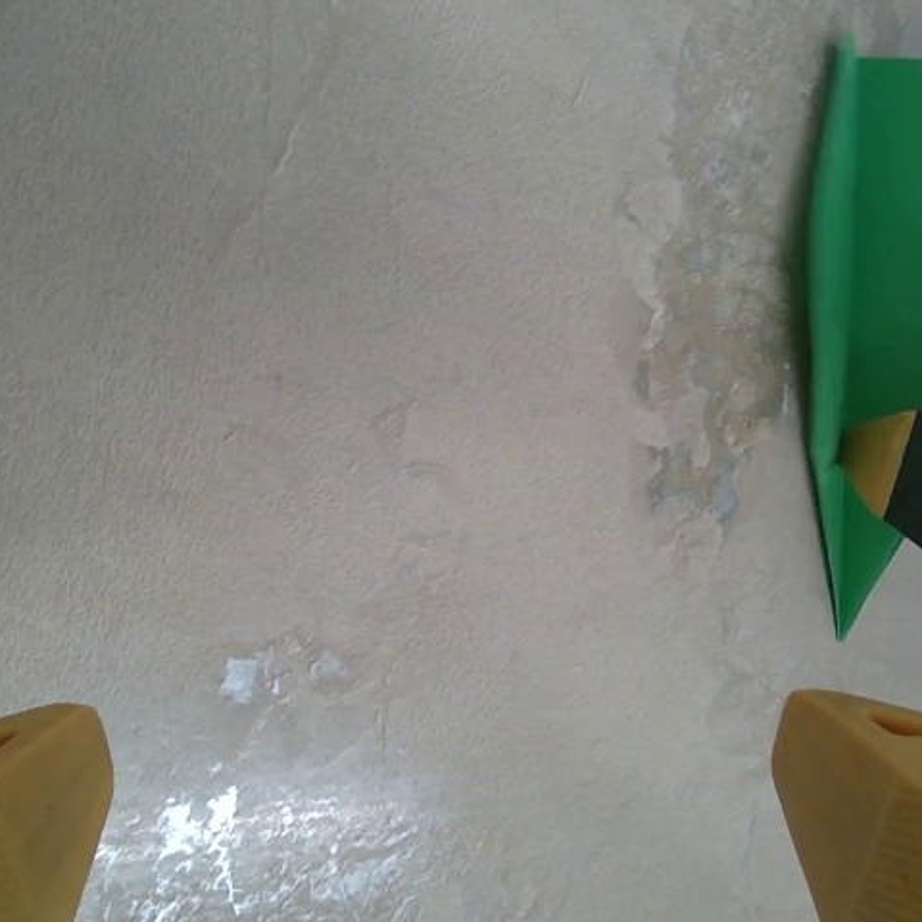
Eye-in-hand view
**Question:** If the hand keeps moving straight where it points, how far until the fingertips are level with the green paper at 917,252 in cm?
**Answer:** 19.1 centimeters

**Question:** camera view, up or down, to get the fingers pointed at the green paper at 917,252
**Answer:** Up

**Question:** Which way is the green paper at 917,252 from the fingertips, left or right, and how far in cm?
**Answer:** Right 16.5 centimeters

